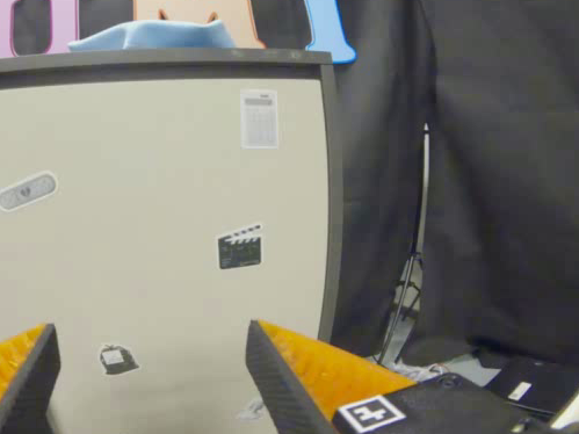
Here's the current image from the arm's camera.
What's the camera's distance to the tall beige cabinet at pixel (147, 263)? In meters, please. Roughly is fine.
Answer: 0.28 m
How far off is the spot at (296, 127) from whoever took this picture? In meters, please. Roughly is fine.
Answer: 0.32 m
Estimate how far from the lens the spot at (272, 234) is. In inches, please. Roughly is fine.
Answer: 13 in
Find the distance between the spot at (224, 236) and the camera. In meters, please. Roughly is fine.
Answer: 0.30 m
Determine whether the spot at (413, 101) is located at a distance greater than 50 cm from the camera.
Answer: yes
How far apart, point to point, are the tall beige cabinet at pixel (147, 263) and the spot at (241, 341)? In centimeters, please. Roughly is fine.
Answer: 12 cm
